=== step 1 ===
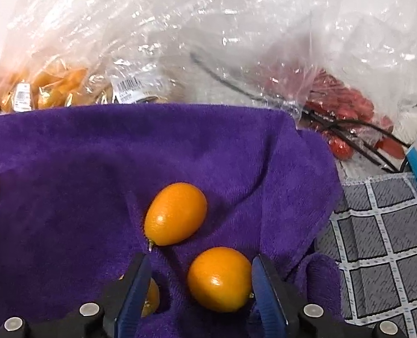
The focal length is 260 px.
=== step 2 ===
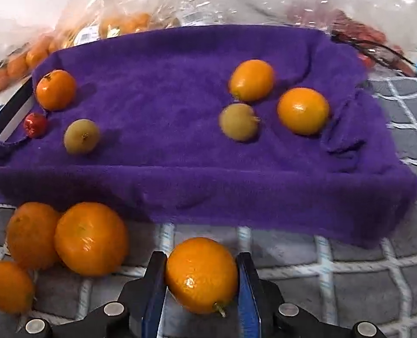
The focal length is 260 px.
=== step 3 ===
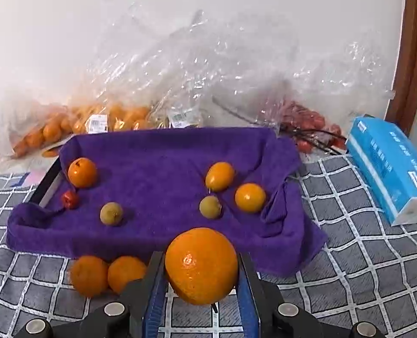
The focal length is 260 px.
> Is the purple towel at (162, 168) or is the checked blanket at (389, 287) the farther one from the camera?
purple towel
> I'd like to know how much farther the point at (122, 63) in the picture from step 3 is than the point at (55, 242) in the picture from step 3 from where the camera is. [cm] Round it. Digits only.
18
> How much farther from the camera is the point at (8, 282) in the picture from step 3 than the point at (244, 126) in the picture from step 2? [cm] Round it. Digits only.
6
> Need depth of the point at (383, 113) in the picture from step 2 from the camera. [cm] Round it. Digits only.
14
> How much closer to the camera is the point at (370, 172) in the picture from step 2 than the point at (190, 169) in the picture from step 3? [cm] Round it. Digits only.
24
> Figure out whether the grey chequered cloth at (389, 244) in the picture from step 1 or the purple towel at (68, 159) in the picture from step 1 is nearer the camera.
grey chequered cloth
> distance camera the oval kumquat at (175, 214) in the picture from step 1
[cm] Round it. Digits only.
14
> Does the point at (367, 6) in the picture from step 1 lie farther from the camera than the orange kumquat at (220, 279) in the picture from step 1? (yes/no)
Yes
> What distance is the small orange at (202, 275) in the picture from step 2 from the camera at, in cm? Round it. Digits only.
10
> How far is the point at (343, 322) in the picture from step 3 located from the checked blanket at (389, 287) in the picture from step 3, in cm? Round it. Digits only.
7
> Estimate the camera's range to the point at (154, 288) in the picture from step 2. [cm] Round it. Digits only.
9
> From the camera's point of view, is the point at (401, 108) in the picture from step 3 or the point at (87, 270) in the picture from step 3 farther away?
point at (401, 108) in the picture from step 3
